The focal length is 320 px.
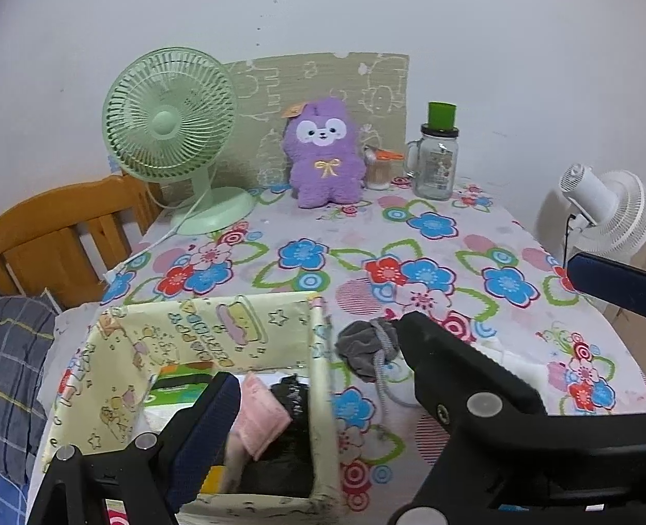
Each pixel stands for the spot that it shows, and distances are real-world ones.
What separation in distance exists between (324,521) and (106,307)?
1.411 ft

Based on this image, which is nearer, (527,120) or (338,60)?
(338,60)

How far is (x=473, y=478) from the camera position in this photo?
0.042m

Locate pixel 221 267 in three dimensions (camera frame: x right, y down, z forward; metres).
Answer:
(-0.148, 0.005, 0.450)

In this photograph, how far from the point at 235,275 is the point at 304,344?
0.694ft

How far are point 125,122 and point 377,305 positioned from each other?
446mm

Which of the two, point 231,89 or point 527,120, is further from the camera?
point 527,120

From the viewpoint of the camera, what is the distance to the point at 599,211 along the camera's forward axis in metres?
0.563

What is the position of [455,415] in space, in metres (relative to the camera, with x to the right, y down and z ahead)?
(0.028, 0.032, 0.058)

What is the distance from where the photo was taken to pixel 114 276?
459mm

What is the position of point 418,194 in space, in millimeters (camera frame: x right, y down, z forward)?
(187, -138, 605)

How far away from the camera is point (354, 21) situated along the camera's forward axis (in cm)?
50.7

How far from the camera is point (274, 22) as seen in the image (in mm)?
499

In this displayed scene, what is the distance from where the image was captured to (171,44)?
19.19 inches

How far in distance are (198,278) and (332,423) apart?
1.111 ft

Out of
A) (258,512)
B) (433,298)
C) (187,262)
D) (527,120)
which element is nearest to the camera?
(258,512)

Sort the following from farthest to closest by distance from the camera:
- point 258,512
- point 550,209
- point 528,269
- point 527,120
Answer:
point 550,209
point 527,120
point 528,269
point 258,512

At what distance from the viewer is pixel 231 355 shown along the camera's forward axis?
0.259m

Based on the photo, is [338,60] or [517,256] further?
[338,60]

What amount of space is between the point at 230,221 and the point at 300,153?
17.7 cm

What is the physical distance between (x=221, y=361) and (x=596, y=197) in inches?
33.10

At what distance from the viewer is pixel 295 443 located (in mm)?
191

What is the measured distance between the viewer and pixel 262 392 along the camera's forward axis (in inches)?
8.78
